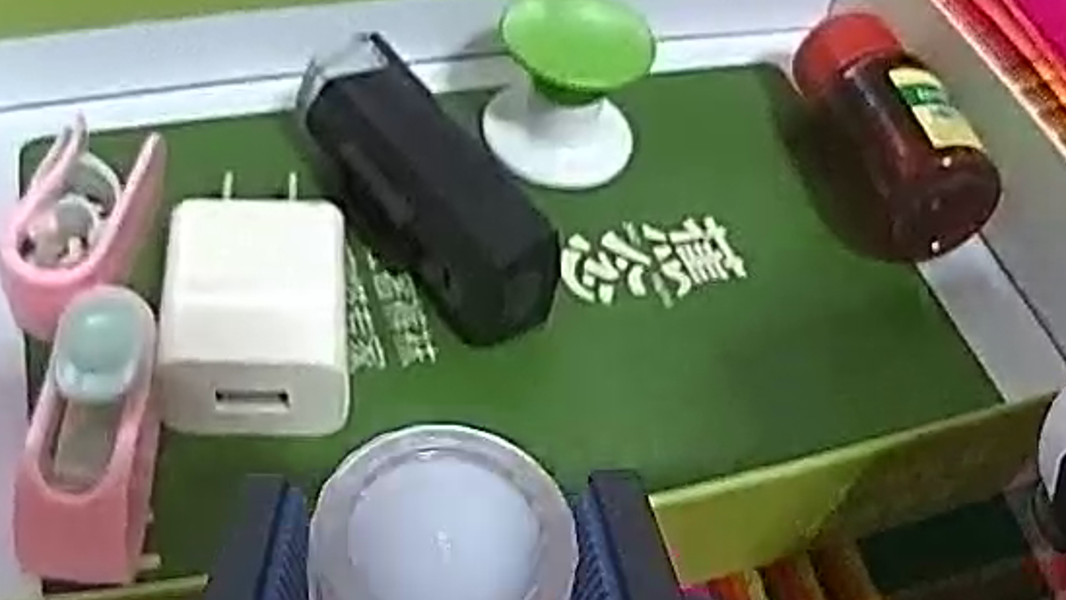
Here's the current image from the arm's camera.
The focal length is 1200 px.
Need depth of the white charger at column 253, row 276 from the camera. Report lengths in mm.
206
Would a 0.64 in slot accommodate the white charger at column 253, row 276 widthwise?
no
